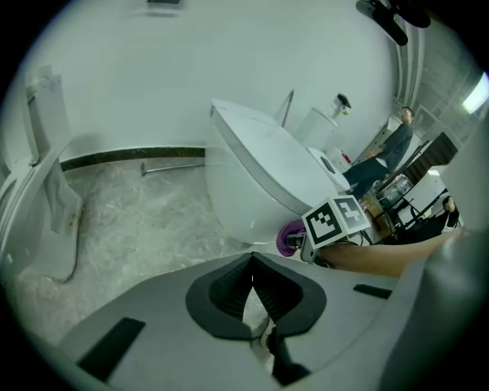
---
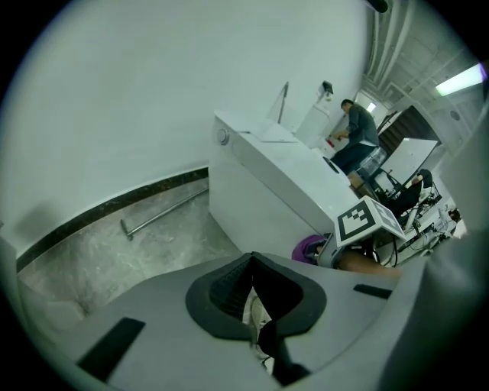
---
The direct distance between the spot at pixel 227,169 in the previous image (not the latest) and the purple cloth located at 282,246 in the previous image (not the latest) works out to 300 mm.
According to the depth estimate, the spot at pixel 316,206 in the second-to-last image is 170 mm from the camera.
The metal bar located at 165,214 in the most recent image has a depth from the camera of 528 mm.
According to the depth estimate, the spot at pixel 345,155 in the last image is 1254 mm from the camera.
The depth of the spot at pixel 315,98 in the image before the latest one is 844 mm.
